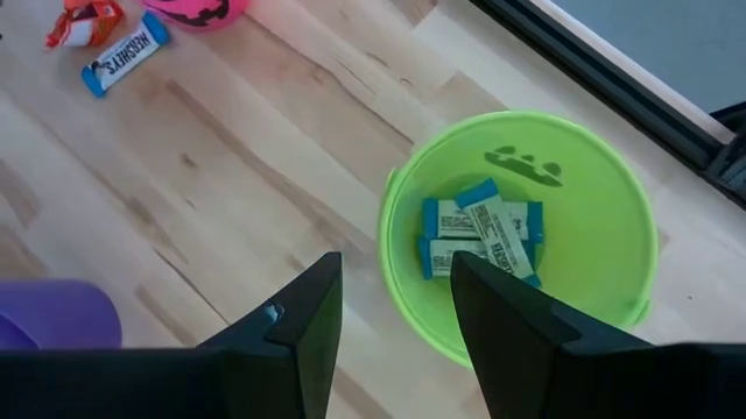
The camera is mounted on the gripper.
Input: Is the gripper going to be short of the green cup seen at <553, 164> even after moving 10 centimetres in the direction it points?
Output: Yes
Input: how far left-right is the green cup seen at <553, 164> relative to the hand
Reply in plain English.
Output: 10.8 centimetres right.
